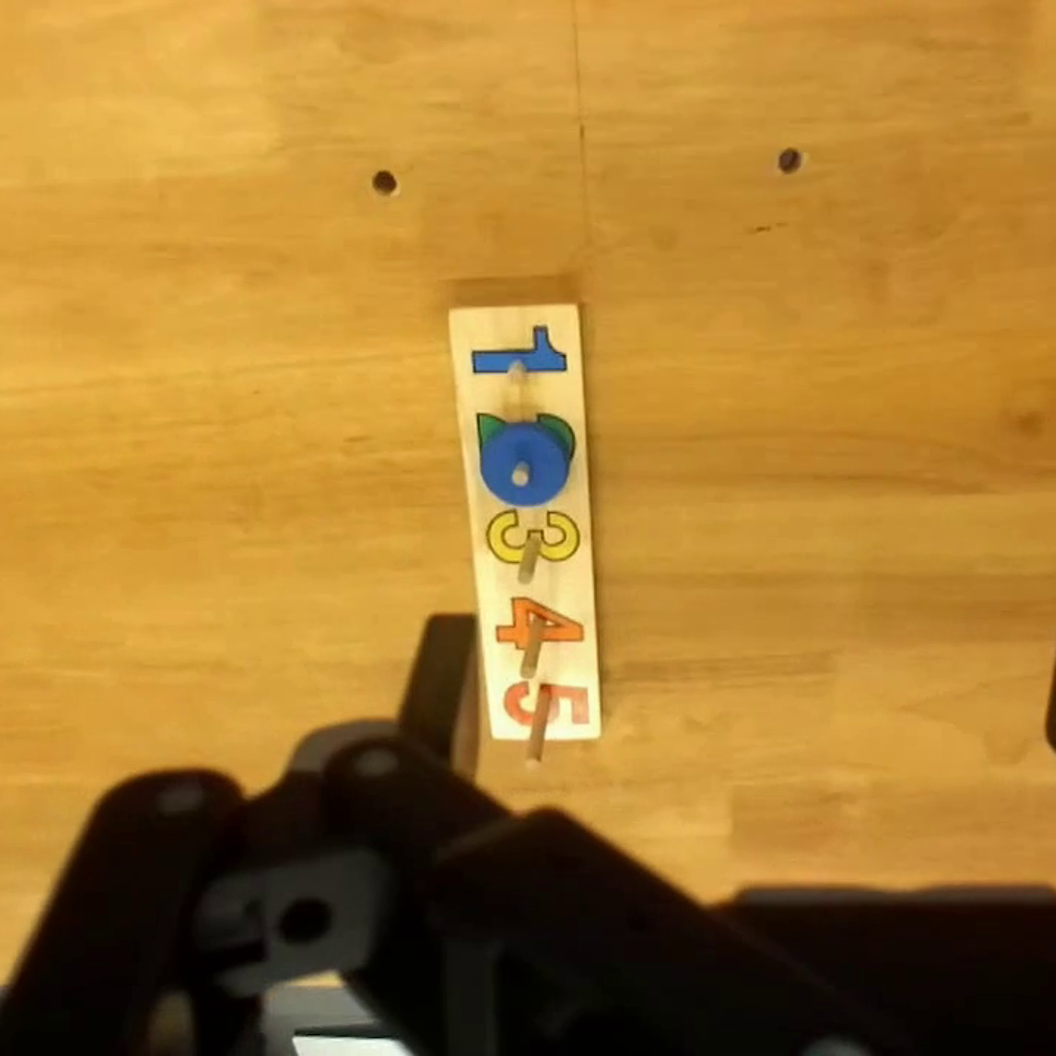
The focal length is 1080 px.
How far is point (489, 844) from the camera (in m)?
0.093
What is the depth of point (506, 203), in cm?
43.5
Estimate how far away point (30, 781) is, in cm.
58.8
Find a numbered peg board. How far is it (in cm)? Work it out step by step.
Location: (562, 581)
Edges: (469, 536), (590, 526)
Size in pixels = sqrt((590 - 469)**2 + (536 - 526)**2) = 121 px
Real size ~ 5.6 cm
Depth = focal length * real size / size in pixels = 1080 * 5.6 / 121 = 50.0 cm
